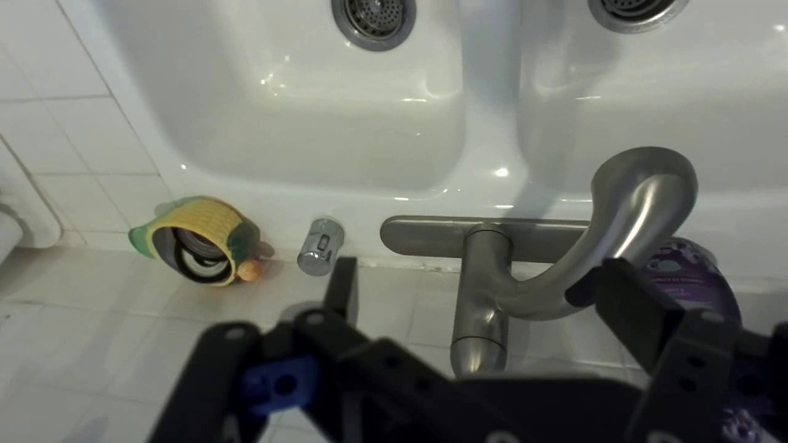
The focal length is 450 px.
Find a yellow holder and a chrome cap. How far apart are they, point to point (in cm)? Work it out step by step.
Yellow holder: at (204, 228), depth ≈ 53.0 cm
Chrome cap: at (321, 245), depth ≈ 52.3 cm
Difference across the image ≈ 14.0 cm
Depth difference = 53.0 − 52.3 = 0.7 cm
Straight-line distance = √(difference across the image² + depth difference²) = √(14.0² + 0.7²) = 14.0 cm
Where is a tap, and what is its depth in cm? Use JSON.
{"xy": [483, 282], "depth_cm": 42.0}
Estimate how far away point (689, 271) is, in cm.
43.3
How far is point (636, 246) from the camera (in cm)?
24.7
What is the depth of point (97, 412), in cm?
49.4
